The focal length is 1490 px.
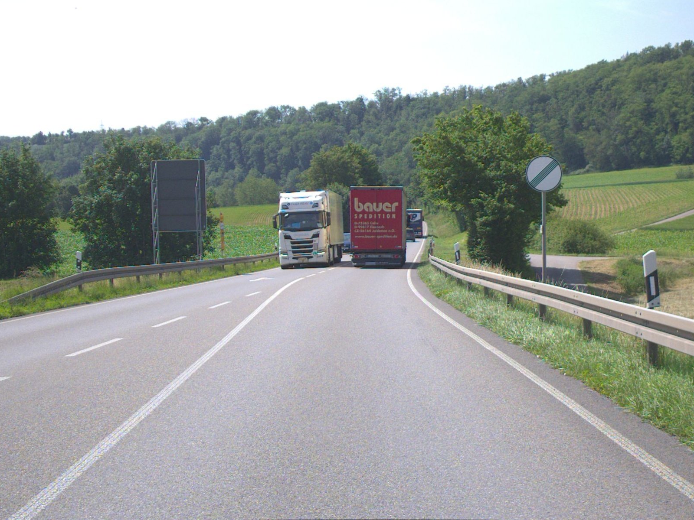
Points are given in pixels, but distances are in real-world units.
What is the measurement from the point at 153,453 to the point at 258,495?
176 cm

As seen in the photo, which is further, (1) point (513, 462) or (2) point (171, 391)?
(2) point (171, 391)

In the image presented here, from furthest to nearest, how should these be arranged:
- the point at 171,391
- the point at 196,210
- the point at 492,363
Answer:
the point at 196,210 → the point at 492,363 → the point at 171,391

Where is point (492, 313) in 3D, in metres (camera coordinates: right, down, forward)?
(2.57, 0.95, 26.30)

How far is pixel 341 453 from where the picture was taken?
10306 mm

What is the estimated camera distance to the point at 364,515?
8.02 m

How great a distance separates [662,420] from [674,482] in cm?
287

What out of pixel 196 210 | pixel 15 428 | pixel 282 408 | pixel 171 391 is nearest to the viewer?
pixel 15 428

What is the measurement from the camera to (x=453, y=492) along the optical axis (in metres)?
8.67

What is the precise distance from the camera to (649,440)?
1078cm

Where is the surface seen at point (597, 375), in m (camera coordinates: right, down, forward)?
(2.59, 1.18, 15.35)

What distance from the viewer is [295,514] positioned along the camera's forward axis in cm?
797

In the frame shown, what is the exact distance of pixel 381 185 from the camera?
231 feet

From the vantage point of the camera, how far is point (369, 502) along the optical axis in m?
8.32

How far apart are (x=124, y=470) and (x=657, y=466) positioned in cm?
345

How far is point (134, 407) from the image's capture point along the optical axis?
13.0 meters

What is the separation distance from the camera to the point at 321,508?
8.26 m

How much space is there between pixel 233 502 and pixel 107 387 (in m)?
6.63

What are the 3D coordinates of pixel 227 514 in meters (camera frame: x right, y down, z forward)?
(-0.65, 1.36, 8.03)

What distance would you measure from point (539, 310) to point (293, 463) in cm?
1554

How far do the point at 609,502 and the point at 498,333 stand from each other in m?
14.0

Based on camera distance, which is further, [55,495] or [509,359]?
[509,359]

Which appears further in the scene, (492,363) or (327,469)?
(492,363)
